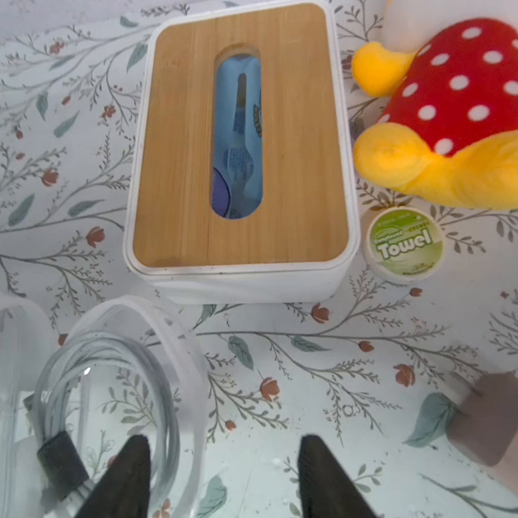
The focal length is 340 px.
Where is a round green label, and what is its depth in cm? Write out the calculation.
Pixel: (403, 237)
Edges: (382, 265), (429, 219)
Size in pixels = sqrt((429 - 382)^2 + (265 - 219)^2) = 66 px
True size: about 4.1 cm
Depth = focal length * true size / size in pixels = 340 * 4.1 / 66 = 21.1 cm
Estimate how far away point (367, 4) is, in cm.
29.5
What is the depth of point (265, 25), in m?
0.225
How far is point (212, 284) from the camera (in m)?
0.188
